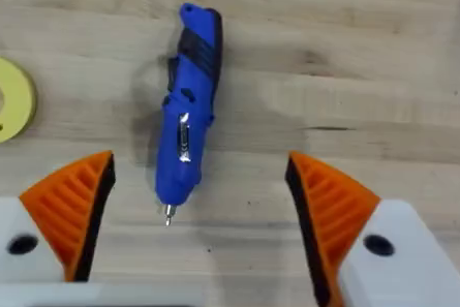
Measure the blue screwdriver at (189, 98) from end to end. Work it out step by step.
Real size ≈ 22.5 cm
Edge pixels: (173, 216), (203, 8)
Size in the image = √((203 - 173)² + (216 - 8)²) = 210 px
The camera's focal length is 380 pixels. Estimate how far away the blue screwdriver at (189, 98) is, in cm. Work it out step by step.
Distance = focal length · real size / size in the image = 380 · 22.5 / 210 = 40.7 cm
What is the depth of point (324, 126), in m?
0.437
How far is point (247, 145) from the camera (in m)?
0.430
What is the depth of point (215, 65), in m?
0.382
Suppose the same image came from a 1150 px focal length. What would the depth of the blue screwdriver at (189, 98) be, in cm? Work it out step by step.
Distance = focal length · real size / size in the image = 1150 · 22.5 / 210 = 123.2 cm
